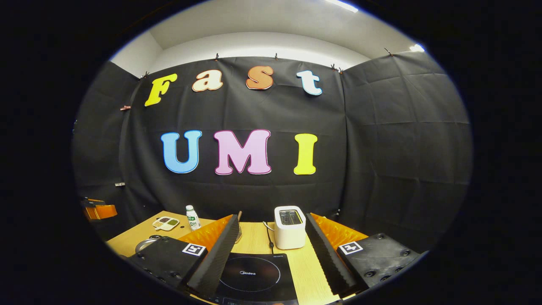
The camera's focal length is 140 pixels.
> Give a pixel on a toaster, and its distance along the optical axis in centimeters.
(290,227), 46.3 cm
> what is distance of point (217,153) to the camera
Close to 87.5 cm.
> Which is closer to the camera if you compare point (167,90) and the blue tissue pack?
I can't see the blue tissue pack here.
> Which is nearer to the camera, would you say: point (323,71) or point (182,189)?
Point (182,189) is nearer.
